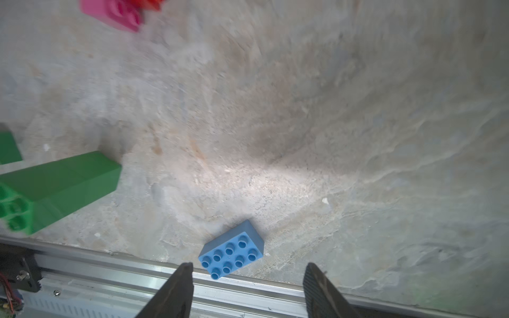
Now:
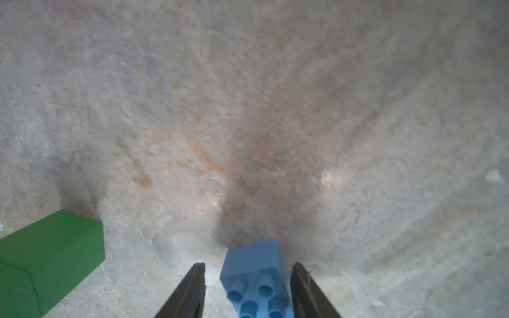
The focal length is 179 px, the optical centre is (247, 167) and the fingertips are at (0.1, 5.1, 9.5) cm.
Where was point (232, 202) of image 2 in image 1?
[204, 178]
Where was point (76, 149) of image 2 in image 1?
[121, 119]
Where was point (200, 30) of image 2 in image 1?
[210, 88]
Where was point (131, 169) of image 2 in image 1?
[151, 141]
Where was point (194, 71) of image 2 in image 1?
[202, 105]
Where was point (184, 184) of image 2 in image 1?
[180, 159]
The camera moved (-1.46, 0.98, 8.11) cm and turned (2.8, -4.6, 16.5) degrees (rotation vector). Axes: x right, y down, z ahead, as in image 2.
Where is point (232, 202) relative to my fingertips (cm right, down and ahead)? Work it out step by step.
In image 1: (204, 178)
Lens distortion: small
Without the rotation = (204, 178) rotated by (-2.8, 4.6, -16.5) degrees = (225, 196)
Parallax in x = 225 − 232 = -7 px, too small to triangulate
Estimated depth ≈ 10.1 cm
Right of the camera = (x − centre x) × depth ÷ focal length = (232 − 247) × 10.1 ÷ 179 = -0.8 cm
Down from the camera = (y − centre y) × depth ÷ focal length = (202 − 167) × 10.1 ÷ 179 = 2.0 cm
Offset = (right, down, depth) − fingertips = (-0.8, 2.0, 10.1) − (0.1, 5.1, 9.5) = (-0.9, -3.1, 0.6) cm
Is that point where the fingertips would close? no
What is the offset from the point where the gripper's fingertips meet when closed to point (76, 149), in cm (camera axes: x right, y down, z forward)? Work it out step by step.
In image 1: (121, 119)
Lens distortion: small
Without the rotation = (121, 119) rotated by (-2.8, 4.6, -16.5) degrees = (135, 164)
Parallax in x = 135 − 76 = 59 px
Pixels from centre = 135 − 247 = -112 px
Depth = (focal length × move right − pixels from centre × move ahead) ÷ parallax = (179 × (-1.46) − (-112) × 8.11) ÷ 59 = (-261.34 − (-908.32)) ÷ 59 = 646.98 ÷ 59 = 11.0 cm
Right of the camera = (x − centre x) × depth ÷ focal length = (76 − 247) × 11.0 ÷ 179 = -10.5 cm
Down from the camera = (y − centre y) × depth ÷ focal length = (149 − 167) × 11.0 ÷ 179 = -1.1 cm
Offset = (right, down, depth) − fingertips = (-10.5, -1.1, 11.0) − (0.1, 5.1, 9.5) = (-10.6, -6.2, 1.5) cm
Is that point where the fingertips would close? no
